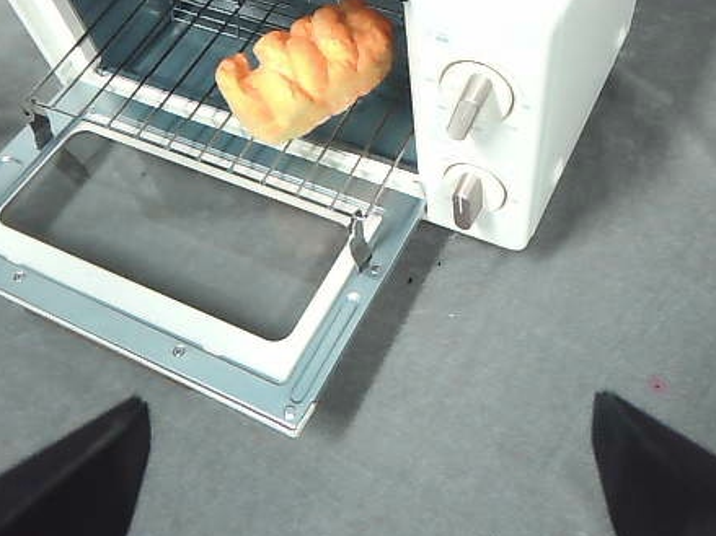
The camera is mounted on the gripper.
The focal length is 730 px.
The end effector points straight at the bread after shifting 21 millimeters to the left and 18 millimeters up.
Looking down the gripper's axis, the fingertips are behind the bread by 329 millimeters.
